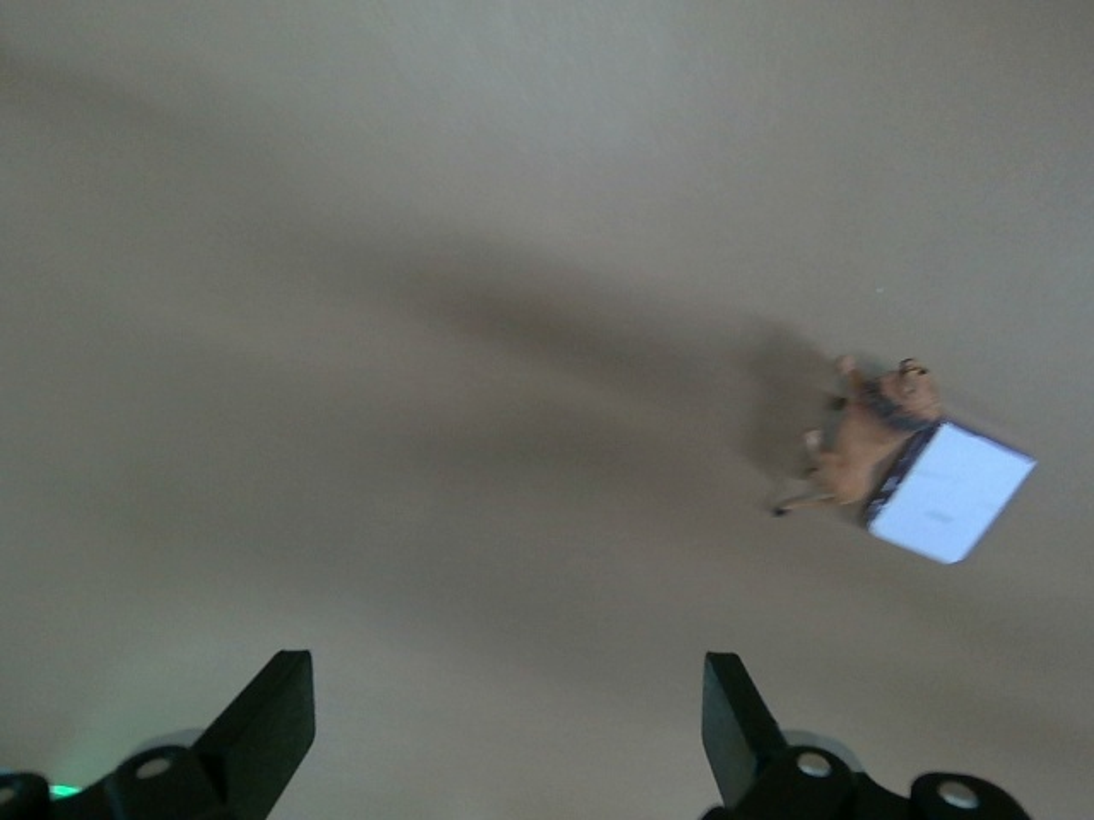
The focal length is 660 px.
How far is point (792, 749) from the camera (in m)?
0.11
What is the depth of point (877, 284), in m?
0.38
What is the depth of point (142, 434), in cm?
41.2
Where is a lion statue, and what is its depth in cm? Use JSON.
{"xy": [862, 438], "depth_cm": 36.4}
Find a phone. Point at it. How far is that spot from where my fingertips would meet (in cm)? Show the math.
Where the fingertips would meet: at (510, 667), depth ≈ 16.4 cm
Phone: at (947, 492), depth ≈ 40.8 cm
Ahead = object depth - fingertip depth = 40.8 - 16.4 = 24.4 cm
Right of the fingertips ≈ 25.6 cm
Down from the fingertips ≈ -1.5 cm
Distance = √(ahead² + right² + down²) = √(24.4² + 25.6² + (-1.5)²) = 35.4 cm
